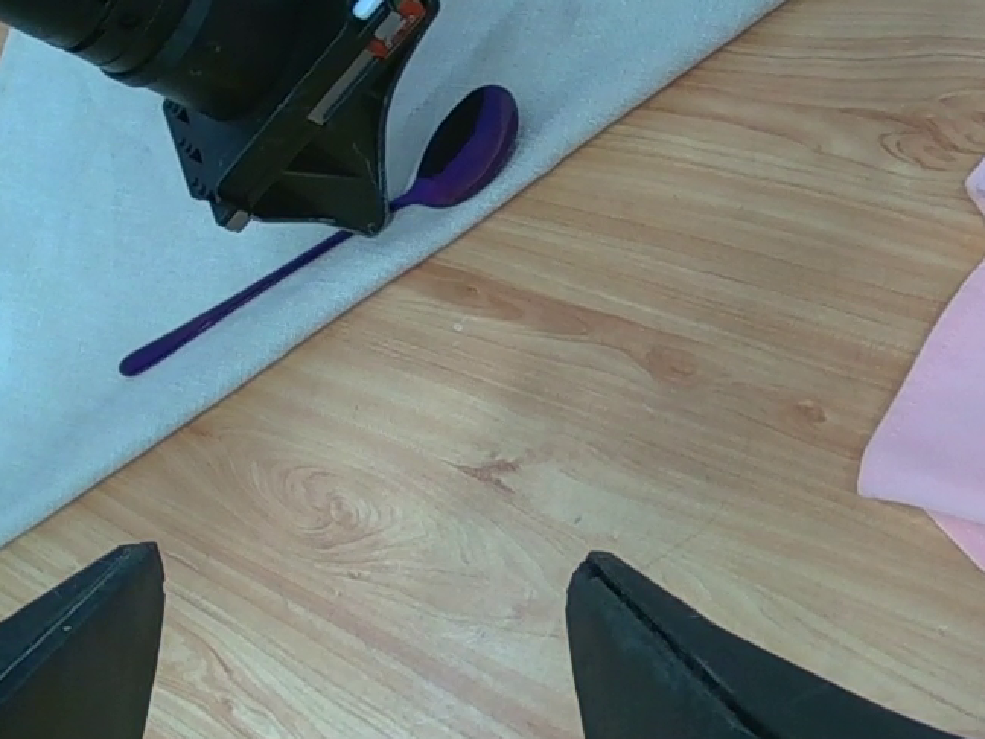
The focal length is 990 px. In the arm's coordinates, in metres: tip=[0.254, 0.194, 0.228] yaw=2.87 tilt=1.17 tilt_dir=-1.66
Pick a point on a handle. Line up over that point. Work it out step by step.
Handle: at (192, 331)
Going straight down, the gripper lands at: (624, 645)
Gap right in the image ≈ -0.180 m
Gap up in the image ≈ 0.144 m
Image right, in the arm's axes = (cos(yaw), sin(yaw)) = (cos(2.87), sin(2.87)) = (-0.963, 0.268)
Image up, in the arm's axes = (-sin(yaw), cos(yaw)) = (-0.268, -0.963)
Move = gap right · image right + gap up · image up = -0.180 · (-0.963, 0.268) + 0.144 · (-0.268, -0.963) = (0.135, -0.187) m
Goal = tip + move = (0.254, 0.194) + (0.135, -0.187) = (0.389, 0.007) m
Length of the move = √(0.135² + (-0.187)²) = 0.231 m
Lined up before moving (within 0.02 m)? 0.231 ≥ 0.02, so no
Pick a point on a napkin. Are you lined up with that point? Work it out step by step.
Napkin: at (41, 233)
Going straight down, the gripper lands at: (624, 645)
Gap right in the image ≈ -0.272 m
Gap up in the image ≈ 0.212 m
Image right, in the arm's axes = (cos(yaw), sin(yaw)) = (cos(2.87), sin(2.87)) = (-0.963, 0.268)
Image up, in the arm's axes = (-sin(yaw), cos(yaw)) = (-0.268, -0.963)
Move = gap right · image right + gap up · image up = -0.272 · (-0.963, 0.268) + 0.212 · (-0.268, -0.963) = (0.205, -0.277) m
Goal = tip + move = (0.254, 0.194) + (0.205, -0.277) = (0.459, -0.083) m
Length of the move = √(0.205² + (-0.277)²) = 0.345 m
Lined up (within 0.02 m)? 0.345 ≥ 0.02, so no
